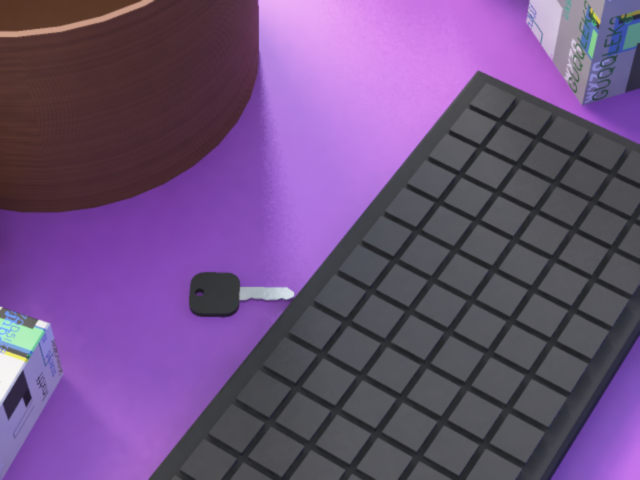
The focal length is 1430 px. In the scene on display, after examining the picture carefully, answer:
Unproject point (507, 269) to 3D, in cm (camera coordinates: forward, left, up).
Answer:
(61.3, -8.0, -1.3)

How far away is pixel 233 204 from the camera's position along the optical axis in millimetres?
656

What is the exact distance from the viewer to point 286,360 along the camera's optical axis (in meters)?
0.586

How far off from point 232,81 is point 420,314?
0.145 metres

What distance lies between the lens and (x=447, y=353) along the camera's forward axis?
0.588 metres

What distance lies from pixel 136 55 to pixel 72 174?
0.073 metres

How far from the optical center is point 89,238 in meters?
0.644

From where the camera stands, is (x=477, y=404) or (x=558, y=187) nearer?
(x=477, y=404)

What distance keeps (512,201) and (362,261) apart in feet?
0.251

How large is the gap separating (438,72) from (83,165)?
186 millimetres

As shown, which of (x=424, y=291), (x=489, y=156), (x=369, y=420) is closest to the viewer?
(x=369, y=420)

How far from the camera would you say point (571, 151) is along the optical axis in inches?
25.72

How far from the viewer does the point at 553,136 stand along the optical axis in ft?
2.161

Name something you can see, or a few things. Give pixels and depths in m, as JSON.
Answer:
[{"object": "key", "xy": [228, 294], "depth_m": 0.622}]

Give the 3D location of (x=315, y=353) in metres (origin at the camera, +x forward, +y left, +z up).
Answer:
(0.591, 0.002, -0.047)

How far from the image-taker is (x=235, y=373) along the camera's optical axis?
0.586 m

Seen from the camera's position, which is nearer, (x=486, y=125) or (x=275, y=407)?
(x=275, y=407)

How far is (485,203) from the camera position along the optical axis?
635 mm
